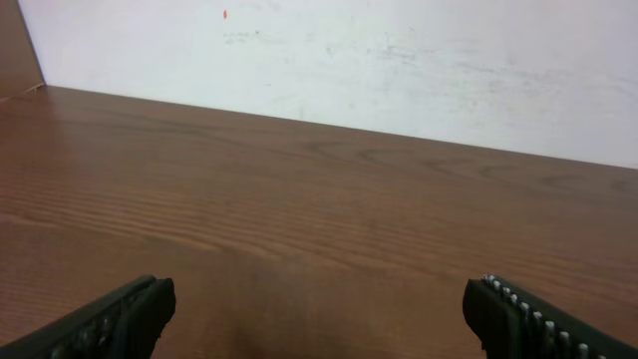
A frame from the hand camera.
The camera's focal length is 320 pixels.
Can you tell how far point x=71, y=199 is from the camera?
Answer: 35 cm
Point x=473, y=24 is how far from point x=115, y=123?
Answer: 60 cm
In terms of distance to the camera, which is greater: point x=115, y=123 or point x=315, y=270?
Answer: point x=115, y=123
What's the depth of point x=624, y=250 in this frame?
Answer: 40 cm
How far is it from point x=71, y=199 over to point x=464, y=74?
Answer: 59 cm
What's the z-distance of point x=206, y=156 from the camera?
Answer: 47 cm
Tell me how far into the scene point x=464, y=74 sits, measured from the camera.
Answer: 55 cm
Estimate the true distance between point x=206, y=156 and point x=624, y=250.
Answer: 56 cm
